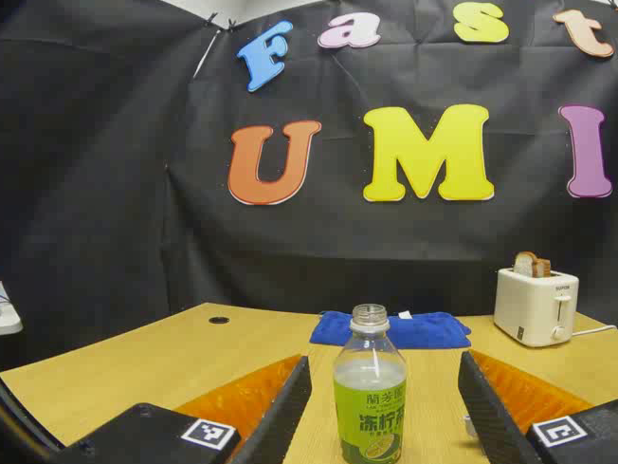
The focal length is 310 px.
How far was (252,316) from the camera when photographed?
2.365 feet

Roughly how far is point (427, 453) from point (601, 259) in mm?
723

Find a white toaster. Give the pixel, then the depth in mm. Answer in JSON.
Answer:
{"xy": [536, 305], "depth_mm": 401}

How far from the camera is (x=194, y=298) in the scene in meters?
0.884

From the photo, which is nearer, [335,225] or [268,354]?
[268,354]

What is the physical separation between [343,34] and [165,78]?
658 mm

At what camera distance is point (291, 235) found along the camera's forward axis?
78.0cm

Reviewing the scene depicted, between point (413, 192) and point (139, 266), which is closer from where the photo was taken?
point (413, 192)

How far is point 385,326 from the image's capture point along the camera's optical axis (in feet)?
0.631

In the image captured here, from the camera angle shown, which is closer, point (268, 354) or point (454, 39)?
point (268, 354)

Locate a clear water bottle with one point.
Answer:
(370, 389)

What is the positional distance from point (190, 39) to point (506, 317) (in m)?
1.536

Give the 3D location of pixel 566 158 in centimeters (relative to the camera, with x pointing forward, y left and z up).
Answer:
(53.1, -62.5, 21.7)

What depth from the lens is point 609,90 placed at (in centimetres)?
43.2

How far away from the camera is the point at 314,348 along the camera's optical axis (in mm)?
530

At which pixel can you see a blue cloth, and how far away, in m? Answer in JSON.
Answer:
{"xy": [397, 333], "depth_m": 0.552}

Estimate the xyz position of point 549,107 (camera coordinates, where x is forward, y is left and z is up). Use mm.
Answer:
(549, -610, 391)

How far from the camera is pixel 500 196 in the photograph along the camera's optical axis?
23.66 inches

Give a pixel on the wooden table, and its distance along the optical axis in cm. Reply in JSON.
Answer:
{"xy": [155, 360], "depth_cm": 44.2}

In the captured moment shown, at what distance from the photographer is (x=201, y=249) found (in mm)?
880

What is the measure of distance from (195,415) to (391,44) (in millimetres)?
1004
